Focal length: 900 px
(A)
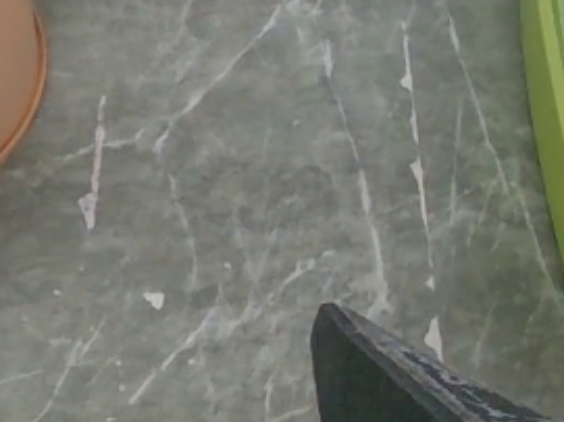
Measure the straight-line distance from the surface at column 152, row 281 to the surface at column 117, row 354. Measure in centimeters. roughly 5.4 cm
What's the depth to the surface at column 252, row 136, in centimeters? roughly 64.1 cm
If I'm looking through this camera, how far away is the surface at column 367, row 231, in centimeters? roughly 62.4 cm
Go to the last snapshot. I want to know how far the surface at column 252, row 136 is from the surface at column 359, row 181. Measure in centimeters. roughly 7.9 cm
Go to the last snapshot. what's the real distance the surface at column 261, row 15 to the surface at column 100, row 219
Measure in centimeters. roughly 20.9 cm
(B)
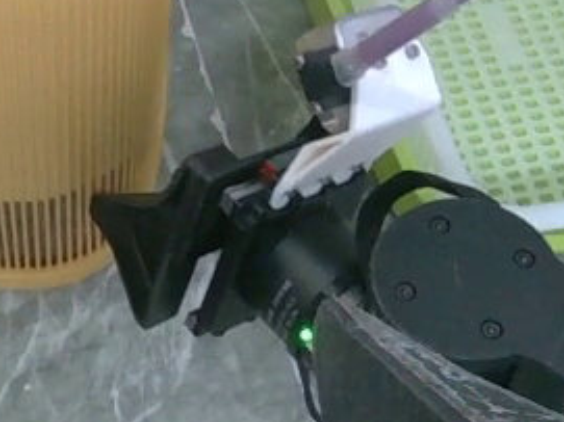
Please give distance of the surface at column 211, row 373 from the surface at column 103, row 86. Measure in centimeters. roughly 20.4 cm
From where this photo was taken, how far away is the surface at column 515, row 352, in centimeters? roughly 28.4 cm
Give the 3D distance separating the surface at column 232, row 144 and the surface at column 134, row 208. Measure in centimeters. roughly 17.9 cm
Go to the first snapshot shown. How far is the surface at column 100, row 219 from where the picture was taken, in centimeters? roughly 59.2 cm
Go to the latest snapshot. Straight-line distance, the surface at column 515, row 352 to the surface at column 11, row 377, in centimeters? roughly 30.8 cm
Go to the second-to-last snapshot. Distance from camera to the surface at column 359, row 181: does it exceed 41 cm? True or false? true
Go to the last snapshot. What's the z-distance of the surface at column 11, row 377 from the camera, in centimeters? roughly 49.3 cm
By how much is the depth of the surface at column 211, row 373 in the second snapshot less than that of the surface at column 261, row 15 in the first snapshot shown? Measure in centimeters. 16.8 cm
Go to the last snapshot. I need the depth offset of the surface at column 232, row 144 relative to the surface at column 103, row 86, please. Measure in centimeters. roughly 20.1 cm
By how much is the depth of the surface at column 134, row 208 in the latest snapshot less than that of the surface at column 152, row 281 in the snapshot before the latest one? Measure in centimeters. 16.3 cm
